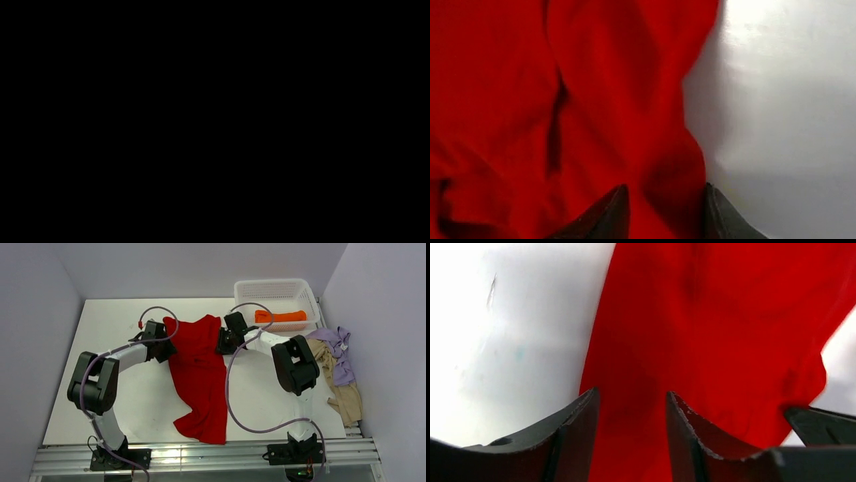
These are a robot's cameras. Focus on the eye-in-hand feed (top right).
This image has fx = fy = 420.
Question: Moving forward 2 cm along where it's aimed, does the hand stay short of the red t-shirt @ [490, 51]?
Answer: yes

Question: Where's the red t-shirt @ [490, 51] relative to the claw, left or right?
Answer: left

